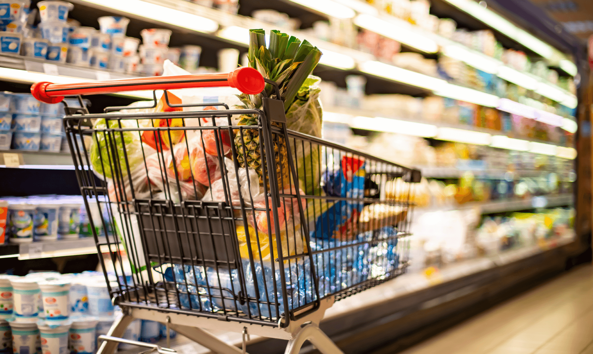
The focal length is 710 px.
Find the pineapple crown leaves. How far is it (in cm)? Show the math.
Pixel: (280, 64)
Edges: (258, 107), (294, 36)
Span in the image = sqrt((294 - 258)**2 + (107 - 36)**2) = 80 px
Physical span ~ 16.3 cm
Depth = focal length * physical span / span in the image = 710 * 16.3 / 80 = 144.7 cm
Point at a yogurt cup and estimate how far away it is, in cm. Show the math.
Pixel: (55, 299)
Edges: (54, 280), (57, 320)
Span in the image = sqrt((57 - 54)**2 + (320 - 280)**2) = 40 px
Physical span ~ 11.5 cm
Depth = focal length * physical span / span in the image = 710 * 11.5 / 40 = 204.1 cm
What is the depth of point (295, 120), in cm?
163.6
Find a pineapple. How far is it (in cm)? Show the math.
Pixel: (256, 151)
Edges: (238, 123), (287, 185)
Span in the image = sqrt((287 - 238)**2 + (185 - 123)**2) = 79 px
Physical span ~ 16.3 cm
Depth = focal length * physical span / span in the image = 710 * 16.3 / 79 = 146.5 cm
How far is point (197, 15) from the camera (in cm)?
245.0
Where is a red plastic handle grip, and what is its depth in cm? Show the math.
Pixel: (152, 83)
Edges: (31, 92), (262, 77)
Span in the image = sqrt((262 - 31)**2 + (92 - 77)**2) = 231 px
Physical span ~ 44.3 cm
Depth = focal length * physical span / span in the image = 710 * 44.3 / 231 = 136.2 cm
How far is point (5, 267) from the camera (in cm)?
225.7
